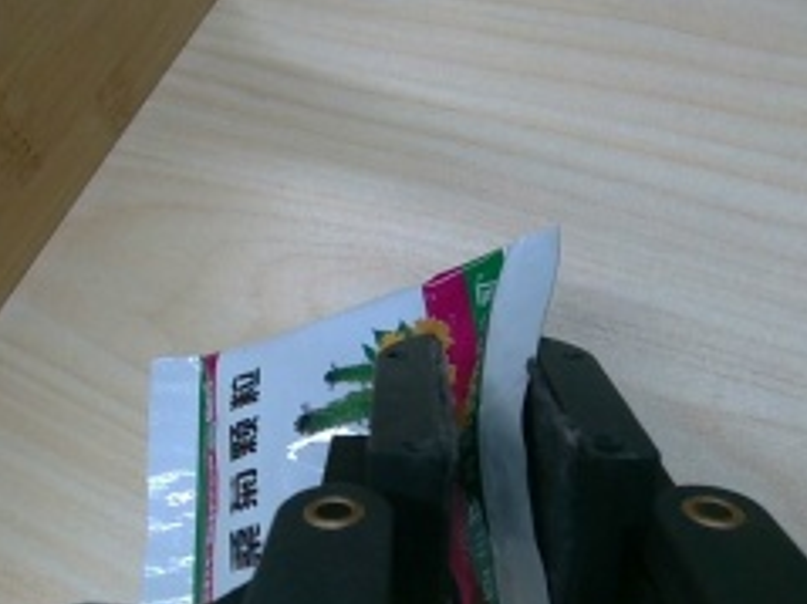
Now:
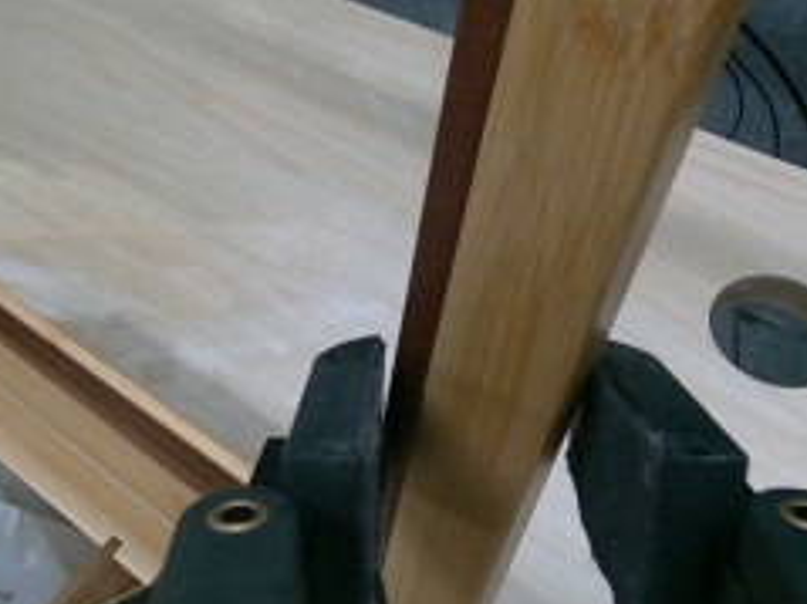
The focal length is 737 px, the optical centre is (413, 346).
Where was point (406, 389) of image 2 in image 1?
on the gripper
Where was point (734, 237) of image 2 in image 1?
out of view
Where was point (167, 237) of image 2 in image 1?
out of view
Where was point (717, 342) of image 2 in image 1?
out of view
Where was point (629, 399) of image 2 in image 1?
on the gripper
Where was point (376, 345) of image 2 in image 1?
on the gripper
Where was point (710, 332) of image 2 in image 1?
out of view
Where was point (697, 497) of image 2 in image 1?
on the gripper
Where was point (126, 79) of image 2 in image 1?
out of view
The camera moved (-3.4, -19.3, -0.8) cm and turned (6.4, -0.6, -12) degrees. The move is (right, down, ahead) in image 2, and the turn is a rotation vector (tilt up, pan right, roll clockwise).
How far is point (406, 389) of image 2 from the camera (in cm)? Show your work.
Match in image 1: it moves with the camera, so can't triangulate
Depth by eye ~ 9.0 cm
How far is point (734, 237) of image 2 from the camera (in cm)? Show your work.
Match in image 1: out of view, so can't triangulate
Depth by eye ~ 29.7 cm
